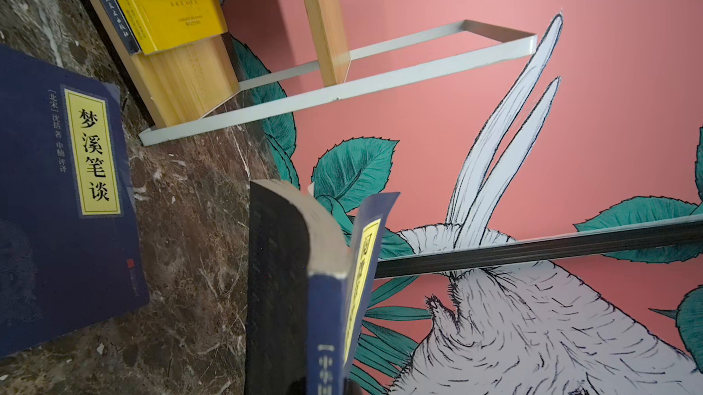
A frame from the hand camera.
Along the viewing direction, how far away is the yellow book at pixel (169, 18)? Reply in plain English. In this image, the depth of the yellow book at pixel (169, 18) is roughly 275 mm.
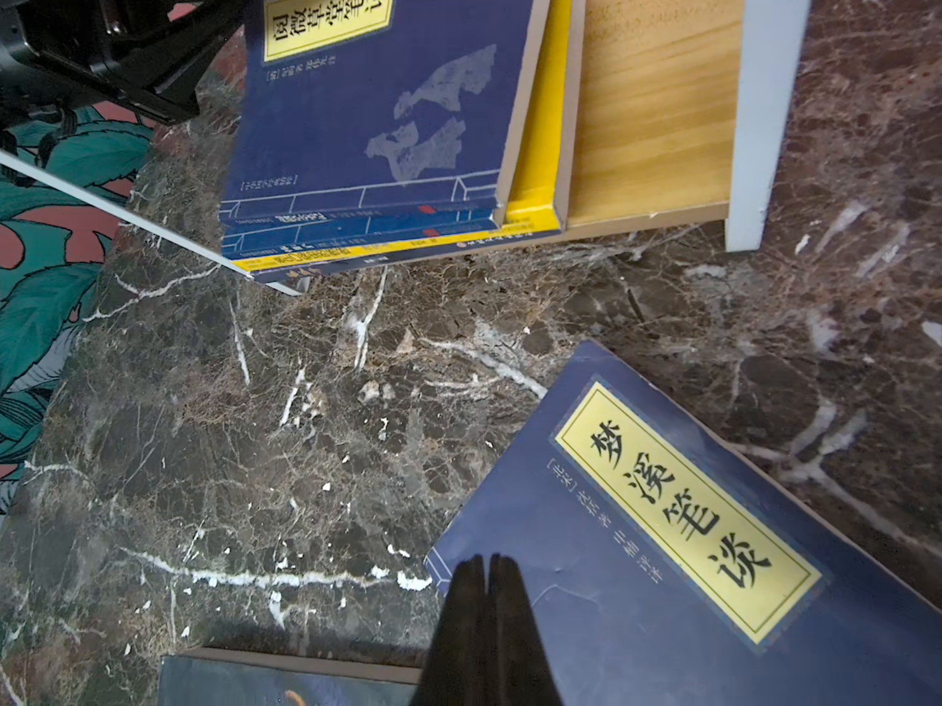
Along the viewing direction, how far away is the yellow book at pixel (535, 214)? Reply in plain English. In this image, the depth of the yellow book at pixel (535, 214) is roughly 164 mm.
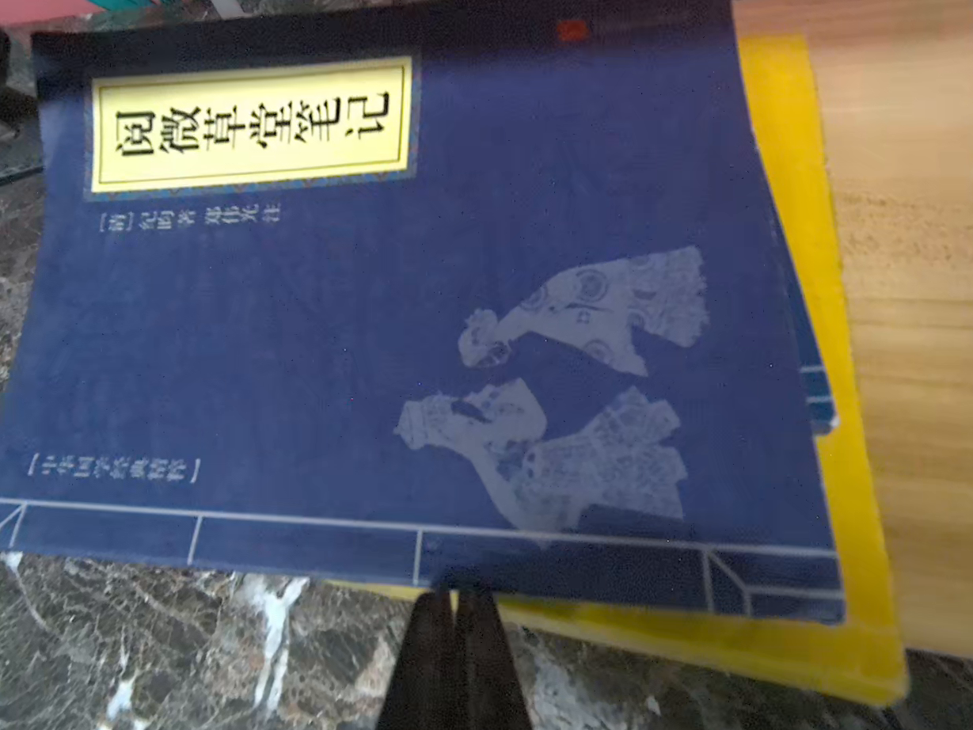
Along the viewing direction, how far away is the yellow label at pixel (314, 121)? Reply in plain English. In this image, the depth of the yellow label at pixel (314, 121) is roughly 141 mm.
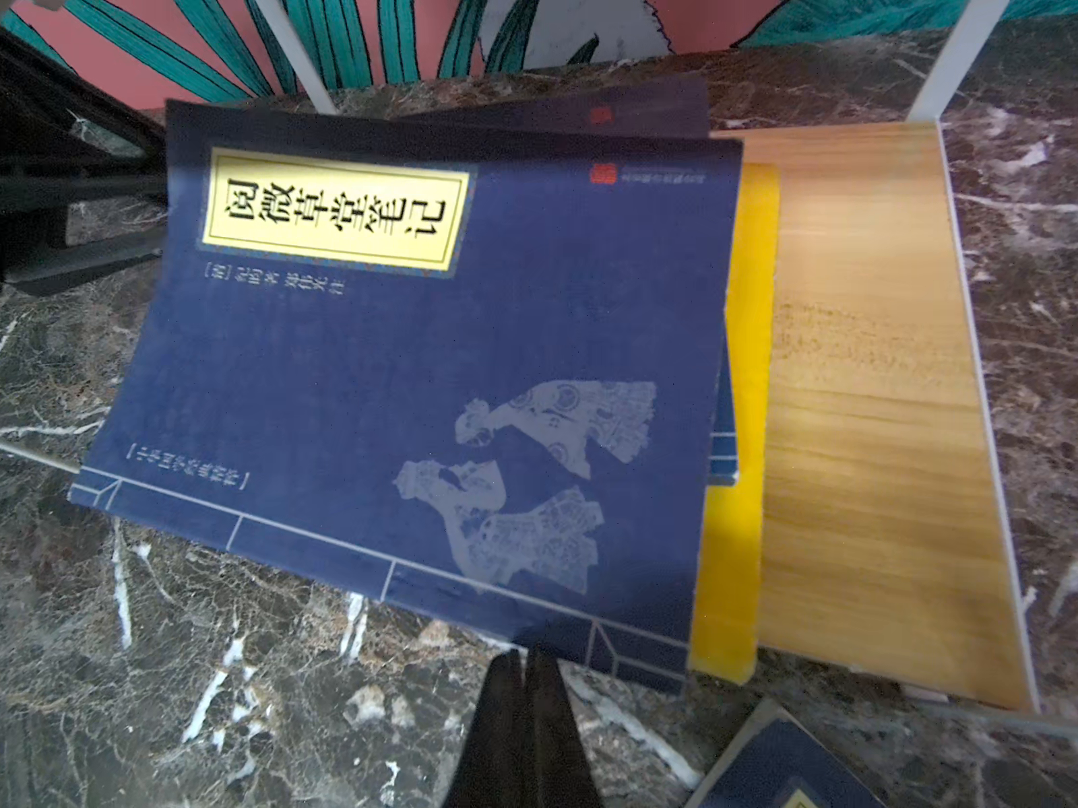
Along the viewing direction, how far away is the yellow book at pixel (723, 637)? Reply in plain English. In this image, the depth of the yellow book at pixel (723, 637) is roughly 103 mm.
